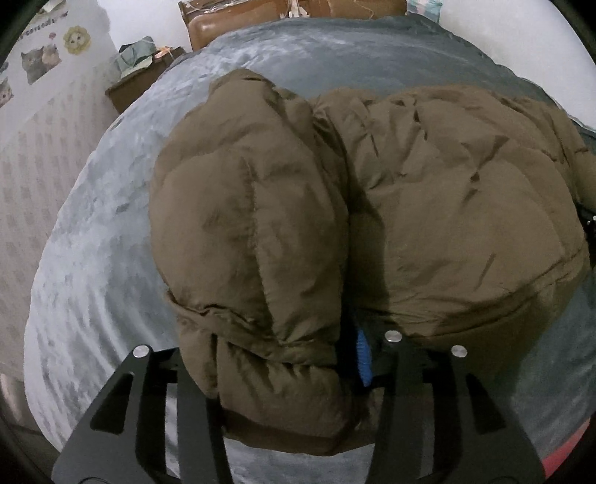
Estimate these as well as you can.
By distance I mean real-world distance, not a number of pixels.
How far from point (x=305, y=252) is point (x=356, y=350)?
40 mm
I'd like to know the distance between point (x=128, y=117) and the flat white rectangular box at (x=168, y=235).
I can't spot any flat white rectangular box.
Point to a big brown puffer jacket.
(x=428, y=194)
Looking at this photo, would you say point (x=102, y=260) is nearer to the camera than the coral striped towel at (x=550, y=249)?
This photo doesn't show any coral striped towel.
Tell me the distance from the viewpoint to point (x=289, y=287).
74 mm
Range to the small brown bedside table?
1082 mm
